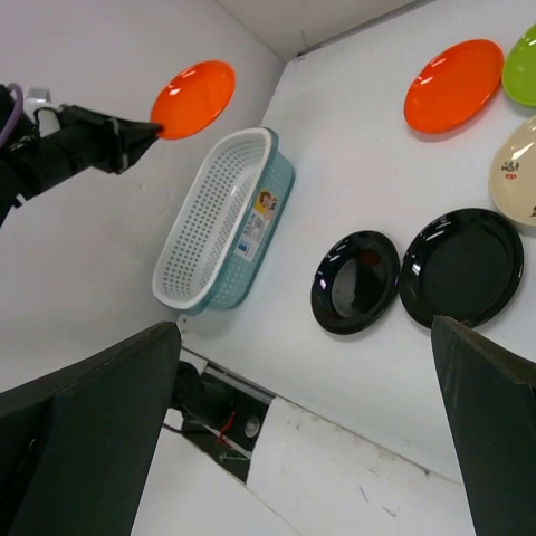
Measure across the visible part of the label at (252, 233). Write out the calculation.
Real size ~ 12.1 cm
Edge pixels: (242, 258), (270, 194)
Apparent size = sqrt((270 - 242)**2 + (258 - 194)**2) = 70 px
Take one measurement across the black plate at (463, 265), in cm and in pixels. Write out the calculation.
Real size ~ 14.0 cm
Edge pixels: (402, 268), (522, 268)
Apparent size = 522 - 402 = 120 px
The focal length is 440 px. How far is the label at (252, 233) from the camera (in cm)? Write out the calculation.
Distance = focal length * real size / apparent size = 440 * 12.1 / 70 = 76.1 cm
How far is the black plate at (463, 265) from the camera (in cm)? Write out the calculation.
Distance = focal length * real size / apparent size = 440 * 14.0 / 120 = 51.3 cm
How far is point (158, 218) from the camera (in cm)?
90.9
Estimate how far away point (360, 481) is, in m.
0.487
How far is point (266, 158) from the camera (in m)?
0.739
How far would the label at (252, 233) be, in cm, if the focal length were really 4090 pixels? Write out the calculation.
Distance = focal length * real size / apparent size = 4090 * 12.1 / 70 = 707.0 cm
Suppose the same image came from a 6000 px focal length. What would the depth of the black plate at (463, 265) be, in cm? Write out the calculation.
Distance = focal length * real size / apparent size = 6000 * 14.0 / 120 = 700.0 cm
